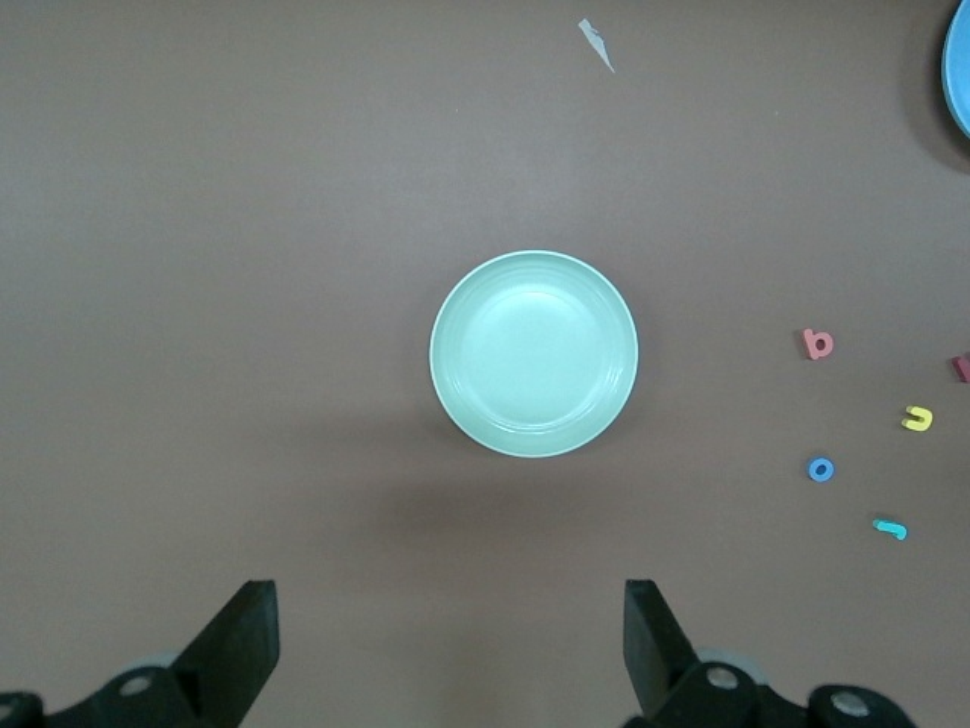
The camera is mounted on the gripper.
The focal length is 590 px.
In reality, the green plate at [534, 352] is 20 cm wide.
The estimated depth of the green plate at [534, 352] from the camera is 58 cm.
